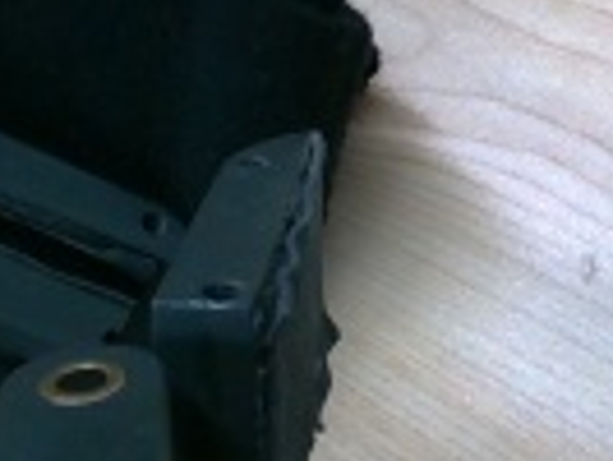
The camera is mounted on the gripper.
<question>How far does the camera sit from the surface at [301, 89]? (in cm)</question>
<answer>13.8 cm.</answer>
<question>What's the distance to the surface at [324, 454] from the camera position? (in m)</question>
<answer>0.150 m.</answer>
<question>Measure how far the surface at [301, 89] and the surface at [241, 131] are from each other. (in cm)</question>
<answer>1.0 cm.</answer>
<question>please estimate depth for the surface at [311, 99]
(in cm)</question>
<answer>14.0 cm.</answer>
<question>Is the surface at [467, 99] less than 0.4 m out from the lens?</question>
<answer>Yes.</answer>
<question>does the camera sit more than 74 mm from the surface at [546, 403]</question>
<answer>Yes.</answer>
